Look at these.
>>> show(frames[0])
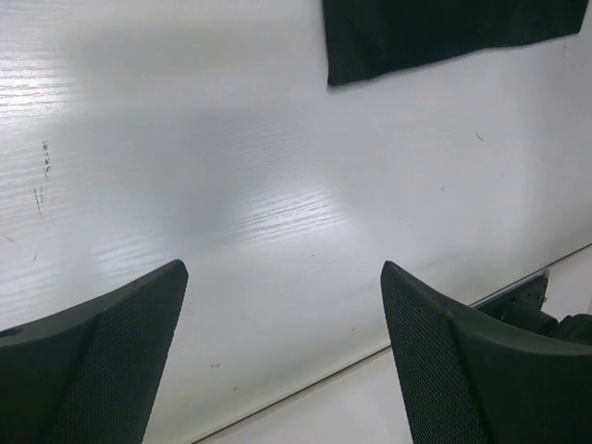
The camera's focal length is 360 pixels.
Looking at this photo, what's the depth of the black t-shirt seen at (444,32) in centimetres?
33.6 cm.
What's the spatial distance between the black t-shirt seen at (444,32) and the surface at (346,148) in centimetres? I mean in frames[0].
14.5 cm.
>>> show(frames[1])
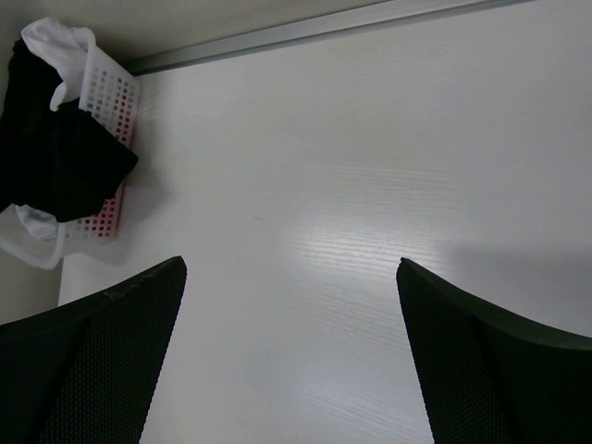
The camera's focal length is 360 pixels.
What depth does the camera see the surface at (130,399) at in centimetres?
10.4 cm.
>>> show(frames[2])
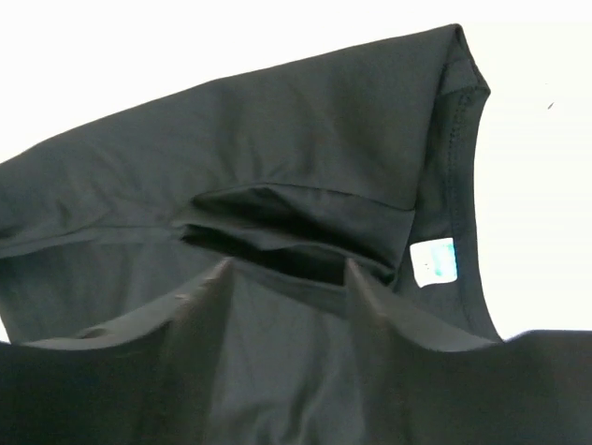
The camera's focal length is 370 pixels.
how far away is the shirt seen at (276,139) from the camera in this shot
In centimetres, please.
23.3 cm.
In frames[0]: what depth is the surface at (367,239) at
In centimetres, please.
37.8 cm.
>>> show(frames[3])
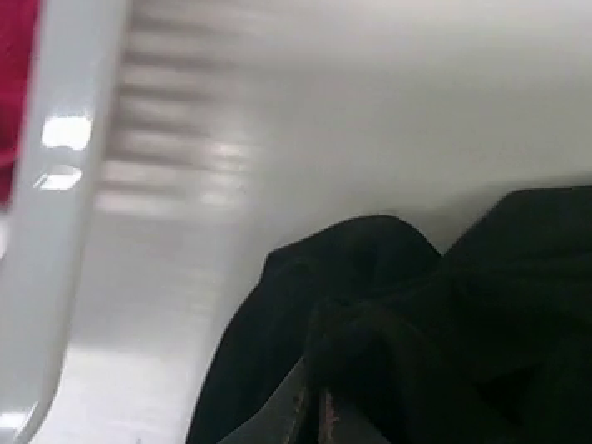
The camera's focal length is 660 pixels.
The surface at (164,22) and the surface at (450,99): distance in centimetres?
9.8 cm.
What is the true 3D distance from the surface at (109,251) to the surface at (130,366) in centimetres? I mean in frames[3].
4.2 cm.
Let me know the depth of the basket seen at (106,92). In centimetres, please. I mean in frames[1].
53.1 cm.
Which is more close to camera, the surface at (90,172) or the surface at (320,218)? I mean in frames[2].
The surface at (320,218).
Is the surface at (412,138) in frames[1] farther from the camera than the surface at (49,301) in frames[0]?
Yes.
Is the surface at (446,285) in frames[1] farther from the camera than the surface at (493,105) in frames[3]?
No.
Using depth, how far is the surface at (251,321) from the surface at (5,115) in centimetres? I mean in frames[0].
24.0 cm.
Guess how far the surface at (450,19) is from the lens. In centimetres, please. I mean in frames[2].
17.7 cm.
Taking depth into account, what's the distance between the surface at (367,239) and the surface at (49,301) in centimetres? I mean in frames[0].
28.0 cm.
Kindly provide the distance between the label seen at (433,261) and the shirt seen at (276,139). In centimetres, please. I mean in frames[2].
12.2 cm.
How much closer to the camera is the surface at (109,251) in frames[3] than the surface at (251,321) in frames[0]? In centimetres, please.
11.2 cm.
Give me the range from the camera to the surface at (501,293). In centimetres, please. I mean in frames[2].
20.2 cm.
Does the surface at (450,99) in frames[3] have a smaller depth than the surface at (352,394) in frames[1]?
Yes.
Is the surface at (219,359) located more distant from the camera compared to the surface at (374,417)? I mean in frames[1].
Yes.
